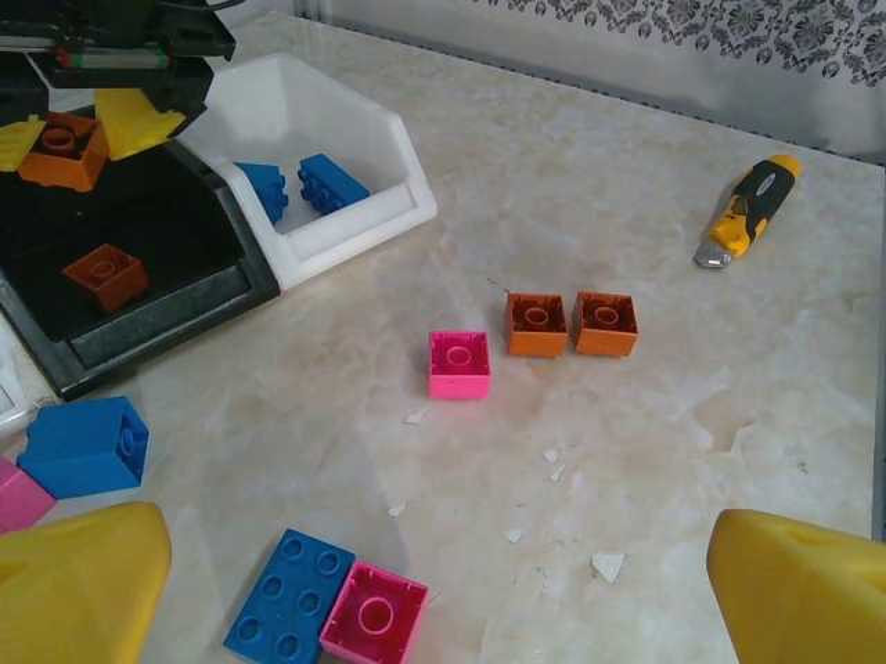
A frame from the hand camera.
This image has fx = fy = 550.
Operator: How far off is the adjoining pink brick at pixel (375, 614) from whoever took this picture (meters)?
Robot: It's roughly 0.205 m from the lens.
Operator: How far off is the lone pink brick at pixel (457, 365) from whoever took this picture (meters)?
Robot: It's roughly 0.286 m from the lens.
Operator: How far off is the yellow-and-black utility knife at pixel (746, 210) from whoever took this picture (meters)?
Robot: It's roughly 0.391 m from the lens.
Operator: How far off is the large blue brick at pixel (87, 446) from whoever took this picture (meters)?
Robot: It's roughly 0.237 m from the lens.
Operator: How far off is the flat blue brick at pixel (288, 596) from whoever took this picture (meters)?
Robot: It's roughly 0.208 m from the lens.
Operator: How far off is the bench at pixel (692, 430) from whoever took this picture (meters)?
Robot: It's roughly 0.286 m from the lens.
